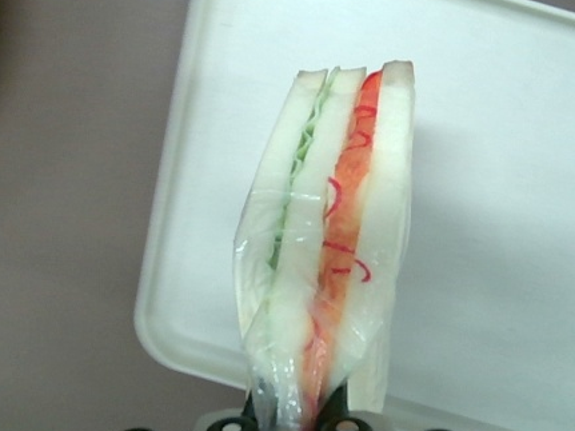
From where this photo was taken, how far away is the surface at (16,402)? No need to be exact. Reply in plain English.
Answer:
The z-distance from the camera to the surface at (16,402) is 39cm.
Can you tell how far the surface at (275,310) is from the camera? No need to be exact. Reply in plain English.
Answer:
From the viewpoint of this photo, the surface at (275,310) is 14cm away.
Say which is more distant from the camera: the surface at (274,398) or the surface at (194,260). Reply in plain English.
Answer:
In this photo, of the surface at (274,398) and the surface at (194,260), the more distant one is the surface at (194,260).
